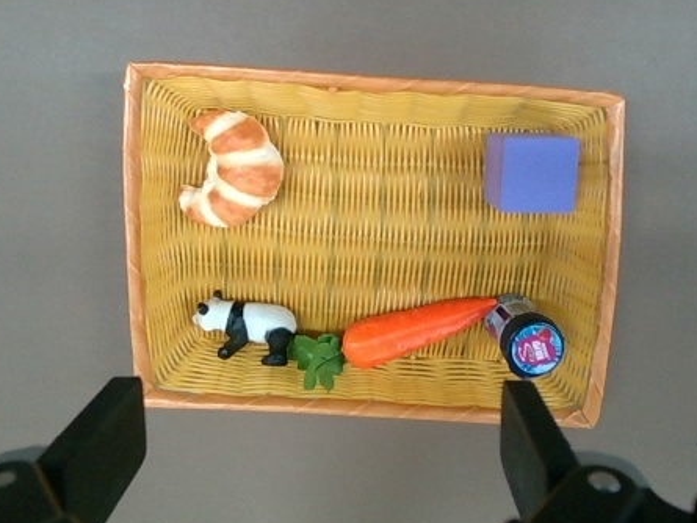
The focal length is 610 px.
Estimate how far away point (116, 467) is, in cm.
13.4
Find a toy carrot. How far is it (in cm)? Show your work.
Position in the image: (375, 340)
Edges: (343, 352), (488, 298)
Apparent size = sqrt((488 - 343)^2 + (352 - 298)^2) = 155 px
Actual size ≈ 13.9 cm
Depth = focal length * actual size / apparent size = 610 * 13.9 / 155 = 54.7 cm
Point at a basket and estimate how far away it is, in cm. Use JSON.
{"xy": [378, 226], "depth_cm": 54.9}
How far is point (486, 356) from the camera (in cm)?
56.4
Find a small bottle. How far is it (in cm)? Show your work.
Position in the image: (531, 340)
Edges: (495, 309), (553, 368)
Apparent size = sqrt((553 - 495)^2 + (368 - 309)^2) = 83 px
Actual size ≈ 7.0 cm
Depth = focal length * actual size / apparent size = 610 * 7.0 / 83 = 51.4 cm
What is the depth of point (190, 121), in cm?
52.1
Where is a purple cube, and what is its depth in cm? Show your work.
Position in the image: (531, 168)
Edges: (530, 211), (532, 134)
Apparent size = sqrt((532 - 530)^2 + (211 - 134)^2) = 77 px
Actual size ≈ 6.1 cm
Depth = focal length * actual size / apparent size = 610 * 6.1 / 77 = 48.3 cm
